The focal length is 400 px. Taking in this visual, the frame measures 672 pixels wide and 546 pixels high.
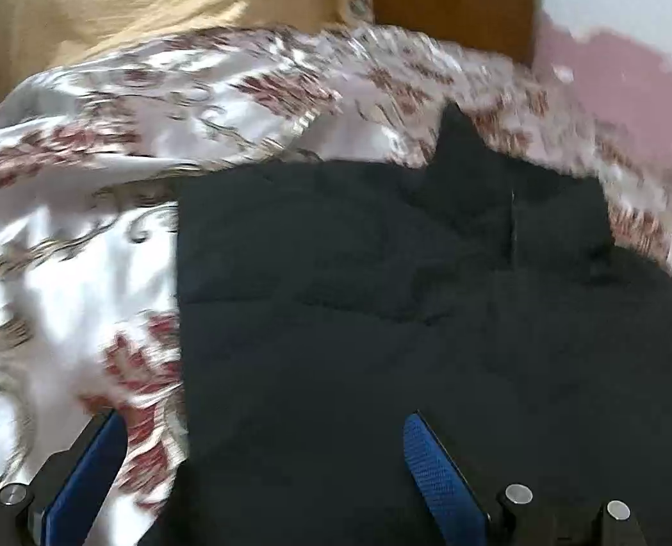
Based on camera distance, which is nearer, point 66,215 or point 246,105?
point 66,215

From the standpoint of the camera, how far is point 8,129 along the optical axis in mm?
254

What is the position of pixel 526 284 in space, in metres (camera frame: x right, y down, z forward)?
(0.145, 0.006, 0.274)

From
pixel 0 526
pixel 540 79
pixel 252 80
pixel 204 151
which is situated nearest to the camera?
pixel 0 526

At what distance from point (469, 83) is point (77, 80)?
919 millimetres

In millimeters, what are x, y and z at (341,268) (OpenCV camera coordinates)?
(3, -2, 224)

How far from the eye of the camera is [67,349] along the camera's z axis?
17.1 cm

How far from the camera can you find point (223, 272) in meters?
0.20

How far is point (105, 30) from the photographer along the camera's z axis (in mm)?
633

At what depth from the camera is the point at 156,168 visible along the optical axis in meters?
0.27

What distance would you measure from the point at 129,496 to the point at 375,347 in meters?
0.14

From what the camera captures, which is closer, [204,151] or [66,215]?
[66,215]

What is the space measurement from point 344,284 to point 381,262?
3.3 cm

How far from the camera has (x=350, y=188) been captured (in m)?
0.28

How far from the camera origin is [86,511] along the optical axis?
0.212ft

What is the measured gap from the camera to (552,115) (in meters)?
0.81

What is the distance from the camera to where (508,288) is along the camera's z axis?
26.3cm

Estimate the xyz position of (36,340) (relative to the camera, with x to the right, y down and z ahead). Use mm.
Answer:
(-157, 33, 163)

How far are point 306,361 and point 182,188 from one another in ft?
0.48

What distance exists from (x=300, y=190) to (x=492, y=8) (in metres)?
1.52

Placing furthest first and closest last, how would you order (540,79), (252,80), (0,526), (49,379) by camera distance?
(540,79) → (252,80) → (49,379) → (0,526)

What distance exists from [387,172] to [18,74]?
35.65 inches
